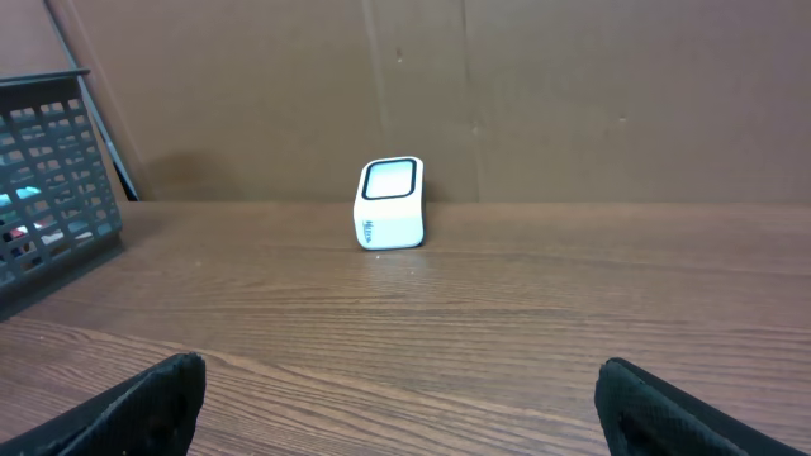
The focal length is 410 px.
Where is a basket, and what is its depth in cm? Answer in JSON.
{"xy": [60, 215], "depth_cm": 57.5}
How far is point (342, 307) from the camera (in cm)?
44.3
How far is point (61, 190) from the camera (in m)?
0.57
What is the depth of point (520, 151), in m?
0.59
